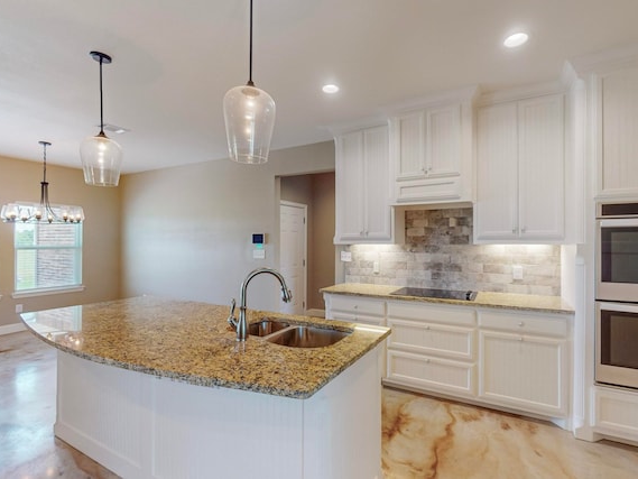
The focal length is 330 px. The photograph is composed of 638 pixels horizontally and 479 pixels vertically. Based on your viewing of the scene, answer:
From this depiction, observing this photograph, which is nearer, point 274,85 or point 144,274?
point 274,85

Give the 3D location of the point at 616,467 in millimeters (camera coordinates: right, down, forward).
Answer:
(1845, 1415, 2078)

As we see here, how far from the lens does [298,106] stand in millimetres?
3094

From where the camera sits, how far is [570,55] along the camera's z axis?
2.25 m

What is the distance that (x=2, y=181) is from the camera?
4.87m

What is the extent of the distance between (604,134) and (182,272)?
5.50 meters

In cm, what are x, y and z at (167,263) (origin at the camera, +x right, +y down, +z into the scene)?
(-264, 41, 572)

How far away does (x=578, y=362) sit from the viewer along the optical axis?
7.80ft

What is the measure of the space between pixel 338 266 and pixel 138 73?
2.70 metres

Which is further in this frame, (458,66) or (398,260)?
(398,260)

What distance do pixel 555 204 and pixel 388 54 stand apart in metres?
1.77

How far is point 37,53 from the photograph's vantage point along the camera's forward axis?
2.17 metres

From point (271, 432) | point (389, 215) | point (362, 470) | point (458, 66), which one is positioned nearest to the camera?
point (271, 432)

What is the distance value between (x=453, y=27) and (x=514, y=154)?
4.35 feet

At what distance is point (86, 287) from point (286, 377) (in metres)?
6.15

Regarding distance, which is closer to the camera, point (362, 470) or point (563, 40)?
point (362, 470)

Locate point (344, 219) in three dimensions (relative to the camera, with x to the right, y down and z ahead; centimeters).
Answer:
(28, -22, 359)

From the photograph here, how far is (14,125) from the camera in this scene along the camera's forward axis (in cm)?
354

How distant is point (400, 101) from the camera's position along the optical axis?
9.81ft

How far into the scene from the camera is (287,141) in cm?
424

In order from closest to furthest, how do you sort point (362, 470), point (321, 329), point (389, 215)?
point (362, 470), point (321, 329), point (389, 215)

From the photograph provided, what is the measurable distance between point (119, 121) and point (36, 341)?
3.45 meters

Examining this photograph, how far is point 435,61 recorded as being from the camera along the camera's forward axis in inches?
91.8
